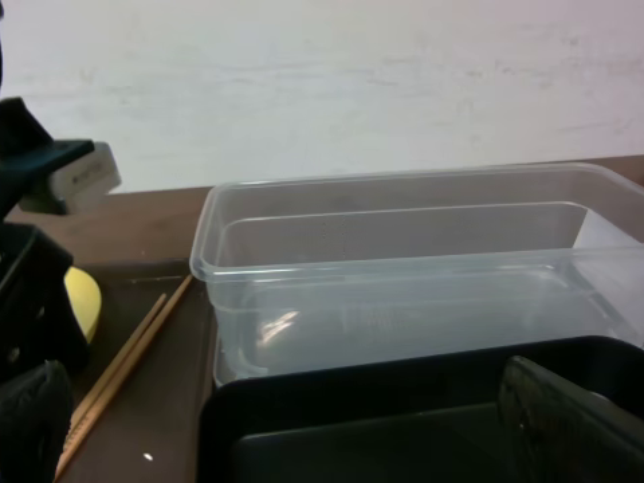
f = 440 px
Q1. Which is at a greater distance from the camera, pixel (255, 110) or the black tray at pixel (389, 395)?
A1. Pixel (255, 110).

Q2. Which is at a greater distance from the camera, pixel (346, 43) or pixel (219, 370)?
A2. Pixel (346, 43).

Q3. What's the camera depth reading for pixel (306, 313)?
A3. Approximately 273 millimeters.

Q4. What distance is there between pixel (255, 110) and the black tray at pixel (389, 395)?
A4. Approximately 402 millimeters.

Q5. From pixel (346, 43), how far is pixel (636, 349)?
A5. Approximately 418 millimeters.

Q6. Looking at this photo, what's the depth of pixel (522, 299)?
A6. Approximately 285 millimeters.

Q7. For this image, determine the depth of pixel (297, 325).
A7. Approximately 278 millimeters.

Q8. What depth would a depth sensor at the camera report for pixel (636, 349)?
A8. Approximately 276 millimeters.

